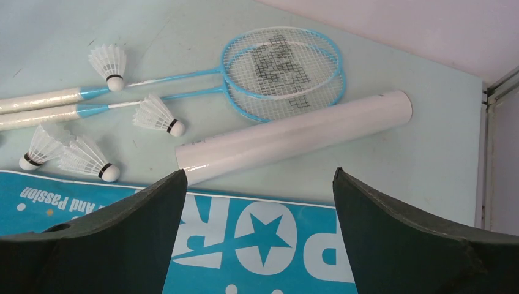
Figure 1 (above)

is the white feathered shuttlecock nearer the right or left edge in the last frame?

Left

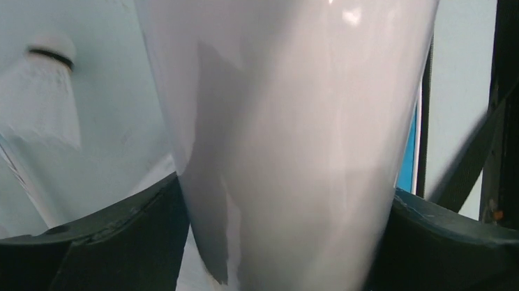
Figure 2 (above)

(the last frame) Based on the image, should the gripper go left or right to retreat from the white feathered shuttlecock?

Right

